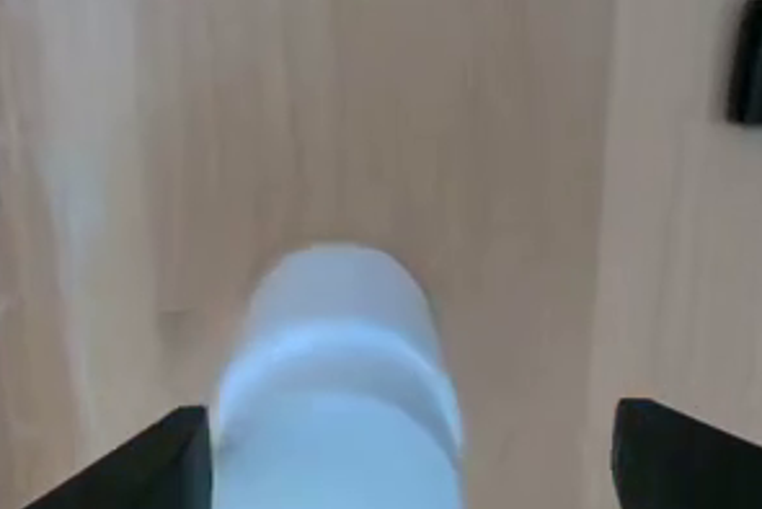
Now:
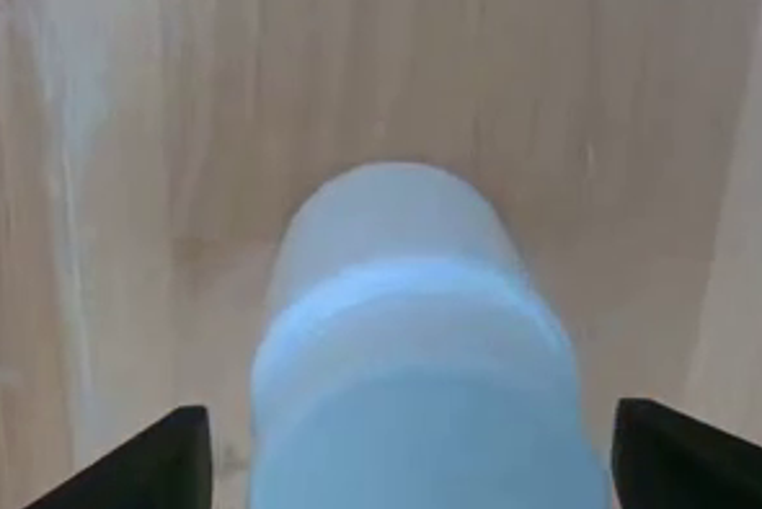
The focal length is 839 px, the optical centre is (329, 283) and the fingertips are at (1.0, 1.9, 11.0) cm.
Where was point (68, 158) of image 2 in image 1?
[71, 255]
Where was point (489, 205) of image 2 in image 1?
[408, 272]
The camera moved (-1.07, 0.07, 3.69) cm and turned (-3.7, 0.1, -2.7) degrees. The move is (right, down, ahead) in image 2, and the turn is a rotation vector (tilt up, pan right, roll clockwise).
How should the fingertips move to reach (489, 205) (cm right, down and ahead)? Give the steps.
Same point in image 1: (408, 272)
Lens distortion: small
With the camera's turn undone = (408, 272) rotated by (3.7, -0.1, 2.7) degrees = (408, 221)
Parallax in x = 408 − 489 = -81 px
Pixels from centre = 408 − 329 = 79 px
Depth = (focal length × move right − pixels from centre × move ahead) / parallax = (839 × (-1.07) − 79 × 3.69) / (-81) = (-897.73 − 291.51) / (-81) = -1189.24 / (-81) = 14.7 cm
Right of the camera = (x − centre x) × depth / focal length = (489 − 329) × 14.7 / 839 = 2.8 cm
Down from the camera = (y − centre y) × depth / focal length = (205 − 283) × 14.7 / 839 = -1.4 cm
From the fingertips = (right, down, depth) − fingertips = (2.8, -1.4, 14.7) − (1.0, 1.9, 11.0) = (1.8, -3.3, 3.7) cm
Between the fingers? no
